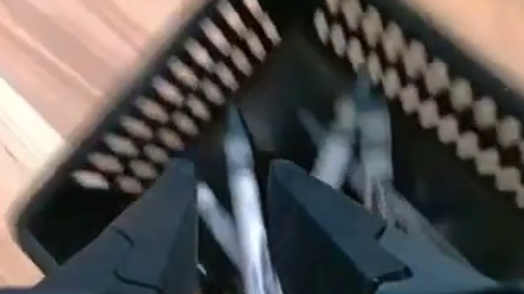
The sideways and vertical offset from the gripper's axis to the pale crayon at [247, 236] is 0.01 m to the right and 0.04 m down.
Measured along the approach axis, the fingertips are short of the pale crayon at [247, 236] by 0.04 m.
